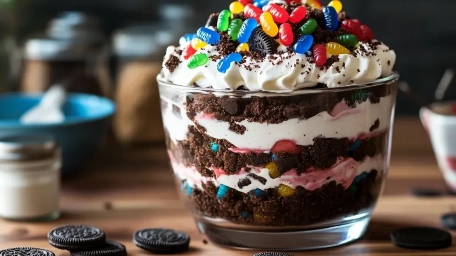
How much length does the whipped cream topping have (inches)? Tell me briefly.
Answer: I'd guess 6.7 in.
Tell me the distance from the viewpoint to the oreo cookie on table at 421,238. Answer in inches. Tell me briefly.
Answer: It's about 30.8 in away.
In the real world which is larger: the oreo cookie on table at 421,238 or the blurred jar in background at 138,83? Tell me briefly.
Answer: The blurred jar in background is physically larger.
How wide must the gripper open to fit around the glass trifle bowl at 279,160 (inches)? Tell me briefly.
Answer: Around 6.6 in, I'd say.
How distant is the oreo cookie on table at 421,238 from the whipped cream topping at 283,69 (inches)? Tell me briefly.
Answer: Estimated: 7.5 in.
